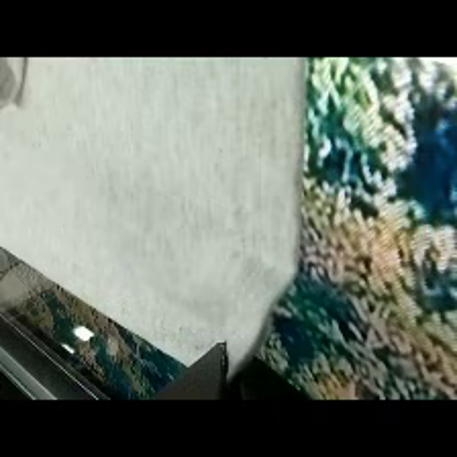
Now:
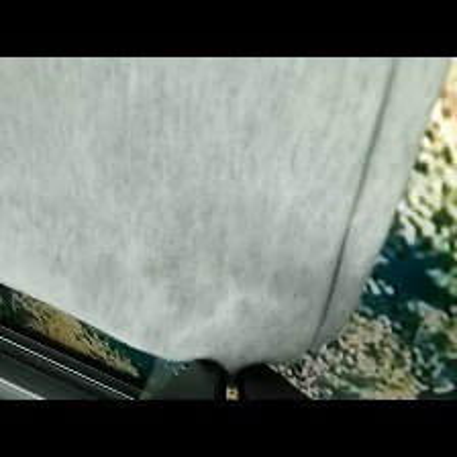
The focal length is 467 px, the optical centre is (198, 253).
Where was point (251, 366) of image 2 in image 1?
on the gripper
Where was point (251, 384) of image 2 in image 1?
on the gripper
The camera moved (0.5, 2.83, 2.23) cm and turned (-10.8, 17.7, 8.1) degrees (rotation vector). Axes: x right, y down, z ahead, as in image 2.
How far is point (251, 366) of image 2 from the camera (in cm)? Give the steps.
Same point in image 1: it moves with the camera, so can't triangulate
Depth by eye: about 16.5 cm
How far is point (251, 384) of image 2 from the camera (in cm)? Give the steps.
Same point in image 1: it moves with the camera, so can't triangulate
Depth by eye: about 14.9 cm
